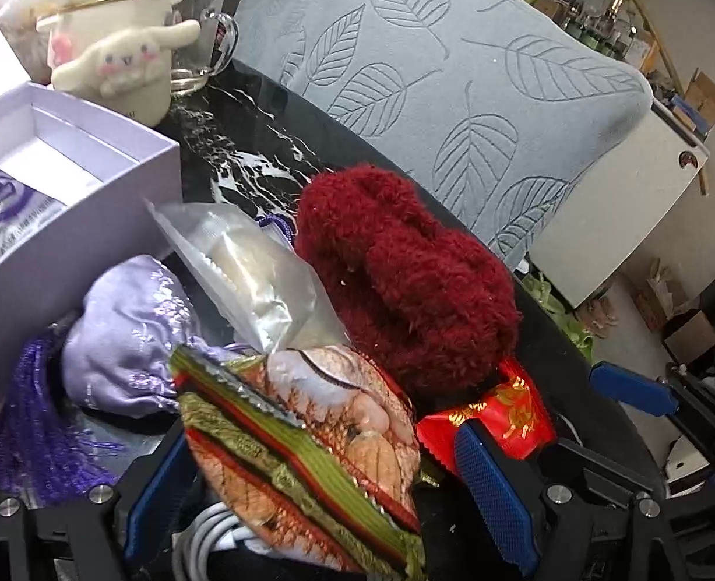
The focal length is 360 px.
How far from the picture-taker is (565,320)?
4.498ft

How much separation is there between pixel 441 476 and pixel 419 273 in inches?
3.29

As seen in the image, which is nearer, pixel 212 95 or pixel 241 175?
pixel 241 175

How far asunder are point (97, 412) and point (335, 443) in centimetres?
10.3

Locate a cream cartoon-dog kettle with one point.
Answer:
(119, 38)

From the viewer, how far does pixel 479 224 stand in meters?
0.353

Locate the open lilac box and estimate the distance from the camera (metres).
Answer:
[37,254], 0.087 metres

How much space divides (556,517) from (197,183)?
23.8 centimetres

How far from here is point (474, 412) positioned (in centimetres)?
12.6

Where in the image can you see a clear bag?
(247, 271)

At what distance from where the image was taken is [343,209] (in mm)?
127

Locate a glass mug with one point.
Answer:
(200,50)

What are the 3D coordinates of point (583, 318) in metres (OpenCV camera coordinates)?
(1.054, 0.105, 1.420)

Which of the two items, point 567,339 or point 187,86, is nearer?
point 567,339

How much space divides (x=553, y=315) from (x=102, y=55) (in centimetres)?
159.5

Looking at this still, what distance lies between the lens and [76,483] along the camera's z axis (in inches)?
3.28

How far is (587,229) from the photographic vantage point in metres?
1.251

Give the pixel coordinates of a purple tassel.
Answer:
(42, 432)

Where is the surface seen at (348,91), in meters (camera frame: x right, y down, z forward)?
(-0.006, -0.248, 0.395)

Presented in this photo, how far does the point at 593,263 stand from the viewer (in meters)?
1.295

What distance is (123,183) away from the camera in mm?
113

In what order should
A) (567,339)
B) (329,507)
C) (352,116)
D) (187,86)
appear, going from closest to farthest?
(329,507), (567,339), (187,86), (352,116)
